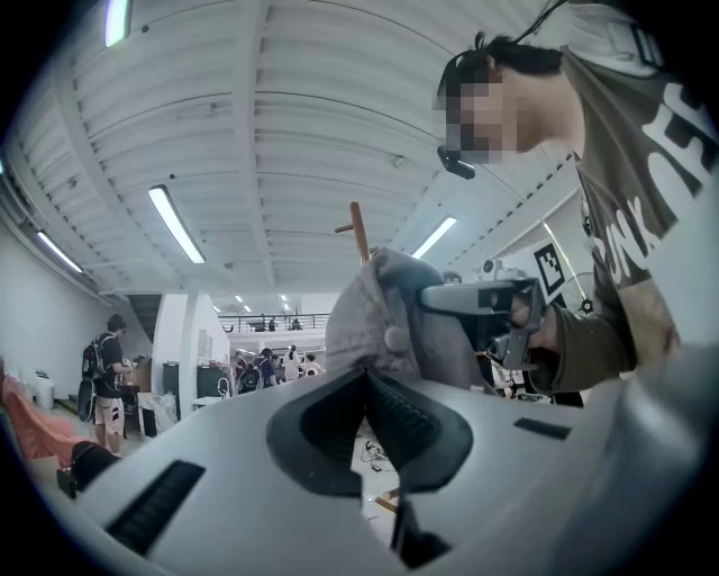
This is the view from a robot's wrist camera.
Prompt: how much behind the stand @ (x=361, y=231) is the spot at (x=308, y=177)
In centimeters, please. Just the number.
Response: 97

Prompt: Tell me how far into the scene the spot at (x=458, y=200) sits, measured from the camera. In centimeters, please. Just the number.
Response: 200

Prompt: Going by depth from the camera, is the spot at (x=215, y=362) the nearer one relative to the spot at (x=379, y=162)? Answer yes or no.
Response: No.

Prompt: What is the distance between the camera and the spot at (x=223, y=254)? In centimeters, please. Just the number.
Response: 214

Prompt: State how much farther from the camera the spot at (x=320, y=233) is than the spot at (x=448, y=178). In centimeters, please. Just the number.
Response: 58

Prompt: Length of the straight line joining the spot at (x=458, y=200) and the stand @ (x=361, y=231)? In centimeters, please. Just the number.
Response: 225

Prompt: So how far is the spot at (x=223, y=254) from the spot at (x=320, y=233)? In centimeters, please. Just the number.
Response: 157

